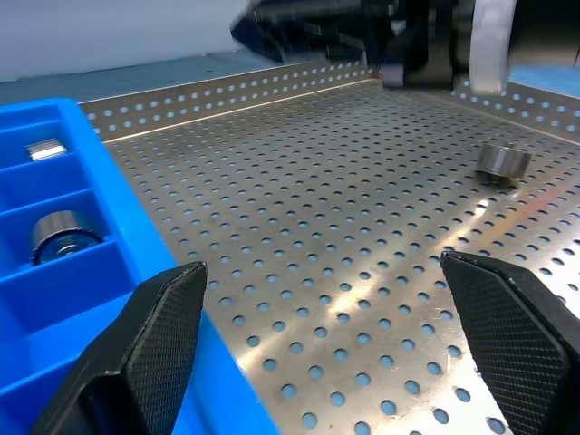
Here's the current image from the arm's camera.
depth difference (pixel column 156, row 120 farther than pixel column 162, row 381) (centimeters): 31
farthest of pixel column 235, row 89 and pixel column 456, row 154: pixel column 235, row 89
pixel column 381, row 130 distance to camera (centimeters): 38
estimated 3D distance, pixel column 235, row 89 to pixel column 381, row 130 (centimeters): 17
